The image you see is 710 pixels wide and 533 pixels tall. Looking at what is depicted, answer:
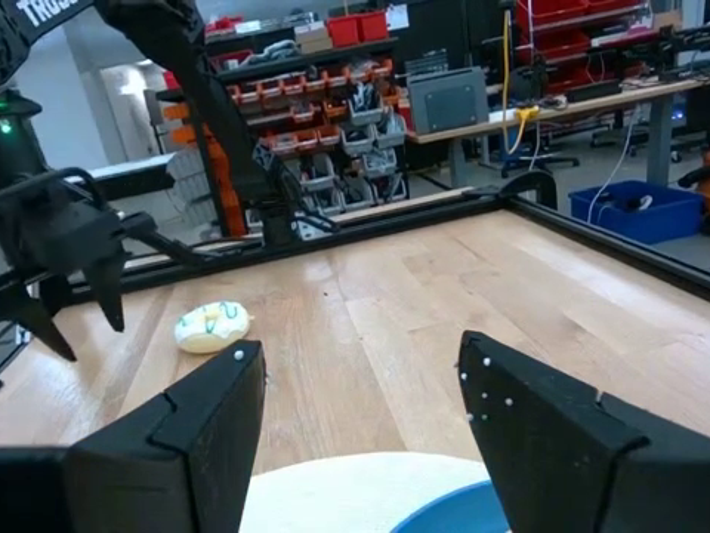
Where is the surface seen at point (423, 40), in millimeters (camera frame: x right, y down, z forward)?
(473, -1587, 3406)

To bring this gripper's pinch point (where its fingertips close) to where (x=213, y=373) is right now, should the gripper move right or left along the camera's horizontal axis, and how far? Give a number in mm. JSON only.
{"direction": "left", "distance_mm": 26}

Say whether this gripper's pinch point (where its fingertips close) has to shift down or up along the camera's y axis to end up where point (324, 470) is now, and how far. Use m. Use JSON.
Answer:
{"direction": "down", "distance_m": 0.114}

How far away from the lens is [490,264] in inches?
22.77

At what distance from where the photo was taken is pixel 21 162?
326mm

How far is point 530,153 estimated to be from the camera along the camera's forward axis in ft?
10.773

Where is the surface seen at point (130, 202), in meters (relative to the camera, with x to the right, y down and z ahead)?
(-1.553, -0.443, 3.176)

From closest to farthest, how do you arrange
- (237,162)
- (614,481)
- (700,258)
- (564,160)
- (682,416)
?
1. (614,481)
2. (682,416)
3. (237,162)
4. (700,258)
5. (564,160)

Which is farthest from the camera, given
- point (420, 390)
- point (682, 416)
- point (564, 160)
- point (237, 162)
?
point (564, 160)

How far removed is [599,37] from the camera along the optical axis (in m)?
3.363

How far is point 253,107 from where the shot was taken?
2.159m

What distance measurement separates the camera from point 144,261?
0.766m

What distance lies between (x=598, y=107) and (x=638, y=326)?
233.6 centimetres

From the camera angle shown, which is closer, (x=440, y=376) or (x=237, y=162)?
(x=440, y=376)

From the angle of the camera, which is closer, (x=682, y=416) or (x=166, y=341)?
(x=682, y=416)

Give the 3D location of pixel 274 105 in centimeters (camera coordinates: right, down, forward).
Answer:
(-37.7, -73.9, 218.0)

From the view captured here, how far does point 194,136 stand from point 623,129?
10.252 ft

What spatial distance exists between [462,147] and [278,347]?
7.981 feet

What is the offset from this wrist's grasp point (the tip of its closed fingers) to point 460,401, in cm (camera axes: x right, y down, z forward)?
(7.5, 8.0, 24.7)

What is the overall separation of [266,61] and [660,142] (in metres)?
2.263

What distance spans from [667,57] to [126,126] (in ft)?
12.950

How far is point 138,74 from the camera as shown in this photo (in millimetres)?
3859

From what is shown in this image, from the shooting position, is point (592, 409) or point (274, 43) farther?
point (274, 43)

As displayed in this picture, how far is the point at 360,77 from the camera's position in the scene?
2126 mm

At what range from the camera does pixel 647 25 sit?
3.361 meters

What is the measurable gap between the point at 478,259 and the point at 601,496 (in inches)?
21.60

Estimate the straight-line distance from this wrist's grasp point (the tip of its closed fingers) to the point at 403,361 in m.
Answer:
0.317
